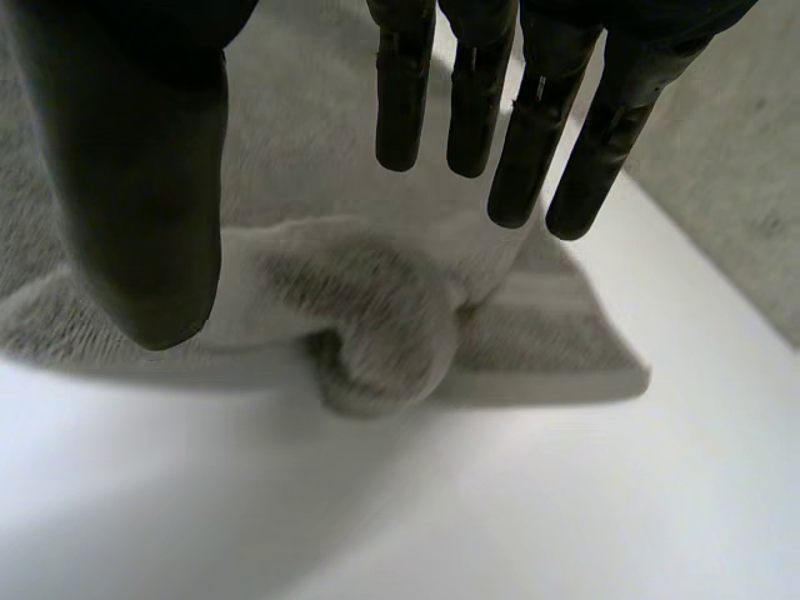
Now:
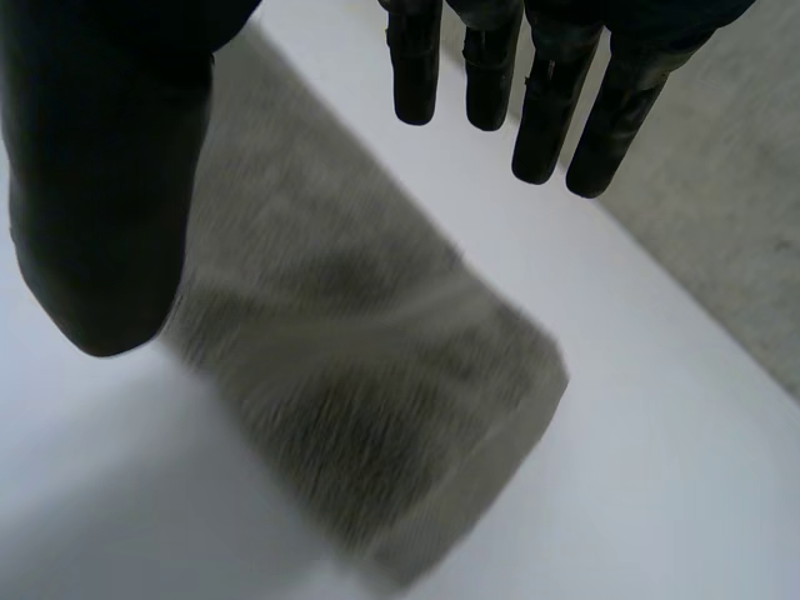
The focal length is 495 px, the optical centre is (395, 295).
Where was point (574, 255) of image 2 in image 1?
[710, 348]
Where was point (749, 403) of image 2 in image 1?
out of view
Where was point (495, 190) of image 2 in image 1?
[627, 272]
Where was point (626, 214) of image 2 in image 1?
[766, 300]
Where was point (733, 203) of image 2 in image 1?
out of view
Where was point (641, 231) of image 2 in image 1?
[783, 320]
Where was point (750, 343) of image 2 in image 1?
out of view
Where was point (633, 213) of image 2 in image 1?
[773, 299]
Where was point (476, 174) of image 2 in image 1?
[608, 254]
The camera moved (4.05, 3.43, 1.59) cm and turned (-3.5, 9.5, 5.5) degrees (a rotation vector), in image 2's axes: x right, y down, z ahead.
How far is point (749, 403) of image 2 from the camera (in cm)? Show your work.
Match in image 1: out of view, so can't triangulate
Estimated depth ≈ 48.1 cm
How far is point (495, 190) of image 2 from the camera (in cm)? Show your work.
Match in image 1: (627, 272)
Lens distortion: small
With the camera's turn undone = (627, 272) rotated by (3.5, -9.5, -5.5) degrees = (530, 227)
Parallax in y = 227 - 190 = 37 px
Pixels from centre = 227 - 295 = -68 px
Depth = (focal length × move down - pixels from centre × move ahead) / parallax = (495 × 3.43 - (-68) × 1.59) / 37 = (1697.85 - (-108.12)) / 37 = 1805.97 / 37 = 48.8 cm
